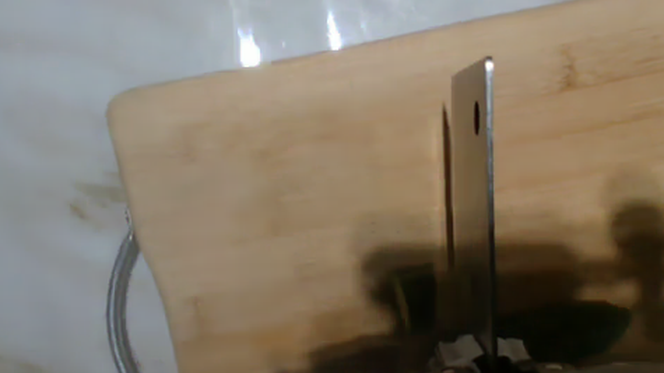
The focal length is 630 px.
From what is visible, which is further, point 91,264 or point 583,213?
point 91,264

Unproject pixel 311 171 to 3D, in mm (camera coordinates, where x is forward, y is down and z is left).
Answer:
(278, -7, 9)

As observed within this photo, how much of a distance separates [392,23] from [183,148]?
0.361 feet

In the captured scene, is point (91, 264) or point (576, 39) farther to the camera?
point (91, 264)

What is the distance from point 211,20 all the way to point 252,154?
0.068 metres

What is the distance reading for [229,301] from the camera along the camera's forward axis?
28.4 cm

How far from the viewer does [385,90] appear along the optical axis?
27.6 centimetres

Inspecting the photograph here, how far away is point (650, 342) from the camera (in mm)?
276

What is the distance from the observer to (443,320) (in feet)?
0.895

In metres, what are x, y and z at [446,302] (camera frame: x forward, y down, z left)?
(0.275, 0.051, -0.051)

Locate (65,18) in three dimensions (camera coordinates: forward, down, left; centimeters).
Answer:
(30.2, -7.6, 12.1)

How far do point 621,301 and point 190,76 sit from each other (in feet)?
0.725

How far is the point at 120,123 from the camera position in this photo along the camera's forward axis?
0.929 feet

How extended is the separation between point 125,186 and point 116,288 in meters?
0.054

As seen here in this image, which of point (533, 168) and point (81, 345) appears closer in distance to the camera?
point (533, 168)

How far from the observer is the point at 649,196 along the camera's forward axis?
0.897ft

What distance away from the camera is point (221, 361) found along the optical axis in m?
0.286

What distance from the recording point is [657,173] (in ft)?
0.895

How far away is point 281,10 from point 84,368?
19.4 cm

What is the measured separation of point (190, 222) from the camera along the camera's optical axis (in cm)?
28.3

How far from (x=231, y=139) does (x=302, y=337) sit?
94 millimetres
